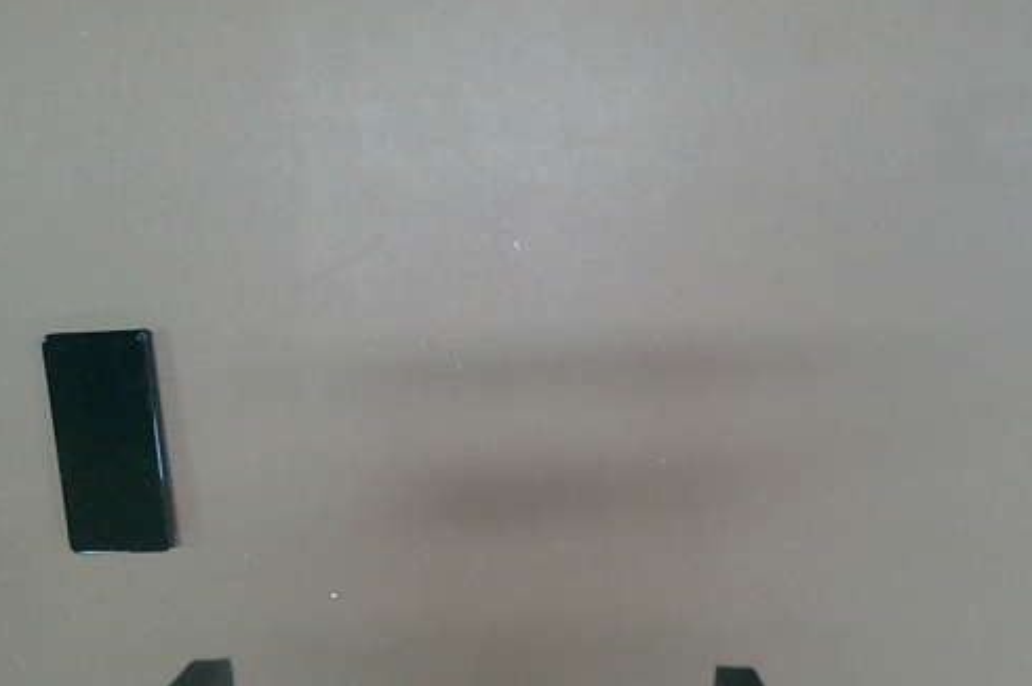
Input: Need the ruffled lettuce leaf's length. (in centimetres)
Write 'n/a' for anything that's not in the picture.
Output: n/a
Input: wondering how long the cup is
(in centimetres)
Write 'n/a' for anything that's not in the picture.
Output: n/a
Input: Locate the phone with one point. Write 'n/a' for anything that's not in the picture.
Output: (112, 442)
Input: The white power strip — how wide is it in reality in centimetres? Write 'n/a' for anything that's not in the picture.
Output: n/a
